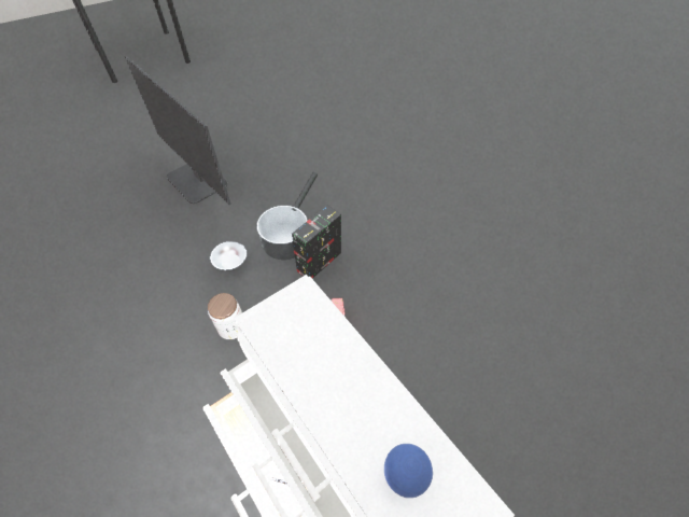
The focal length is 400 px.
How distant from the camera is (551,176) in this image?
1.674 metres

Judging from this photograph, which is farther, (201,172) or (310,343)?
(201,172)

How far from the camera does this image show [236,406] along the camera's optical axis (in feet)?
2.975

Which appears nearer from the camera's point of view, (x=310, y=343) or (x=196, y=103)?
(x=310, y=343)

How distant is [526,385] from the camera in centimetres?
115.2

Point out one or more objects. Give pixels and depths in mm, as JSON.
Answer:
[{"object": "pot", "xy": [282, 225], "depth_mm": 1491}, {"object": "monitor", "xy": [182, 140], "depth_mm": 1450}, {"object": "ball", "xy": [408, 470], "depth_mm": 523}, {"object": "jar", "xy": [224, 315], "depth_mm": 1119}]

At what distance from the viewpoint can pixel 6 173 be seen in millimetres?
1644

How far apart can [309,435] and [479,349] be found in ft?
2.457

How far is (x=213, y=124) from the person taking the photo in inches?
73.01

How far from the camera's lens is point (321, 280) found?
1355 mm

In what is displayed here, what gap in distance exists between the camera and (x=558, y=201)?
5.202 feet

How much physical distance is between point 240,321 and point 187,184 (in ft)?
3.497

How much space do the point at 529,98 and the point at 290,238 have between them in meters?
1.436

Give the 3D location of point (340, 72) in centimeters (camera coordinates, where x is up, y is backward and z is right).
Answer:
(97.8, -213.1, -2.0)

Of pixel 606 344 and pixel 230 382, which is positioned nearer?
pixel 230 382

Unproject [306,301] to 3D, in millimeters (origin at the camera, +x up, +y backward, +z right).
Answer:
(-78, -747, -71)

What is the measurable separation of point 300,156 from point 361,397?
1.285 m

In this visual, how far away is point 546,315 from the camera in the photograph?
1.287 meters
